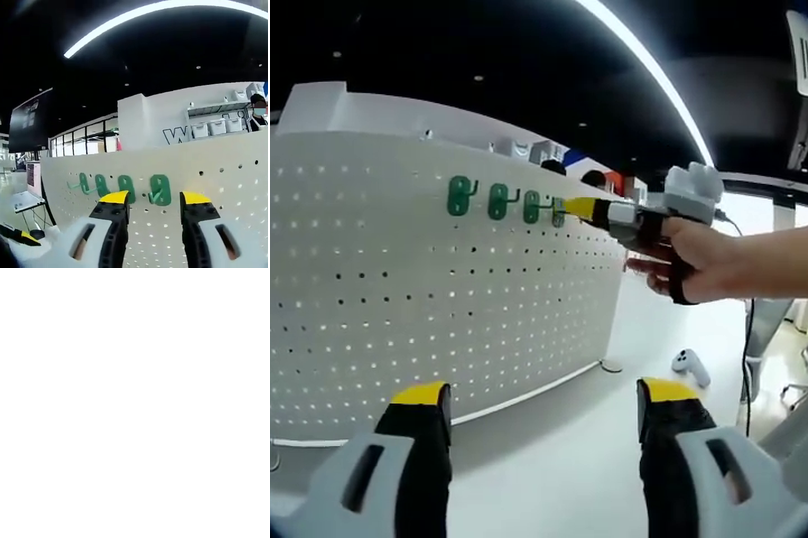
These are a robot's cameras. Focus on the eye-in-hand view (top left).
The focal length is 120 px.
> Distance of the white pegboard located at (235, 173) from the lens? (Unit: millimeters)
Somewhere near 94 millimeters.
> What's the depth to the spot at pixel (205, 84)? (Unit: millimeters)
I'd estimate 2327 millimeters.
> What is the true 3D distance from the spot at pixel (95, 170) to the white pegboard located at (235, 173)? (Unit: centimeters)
I get 21.2 centimeters.
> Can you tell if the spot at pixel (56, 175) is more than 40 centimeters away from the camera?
No.
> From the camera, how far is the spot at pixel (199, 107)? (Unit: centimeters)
186.6 centimeters, roughly.
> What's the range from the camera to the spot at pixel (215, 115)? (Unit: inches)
About 81.9 inches.
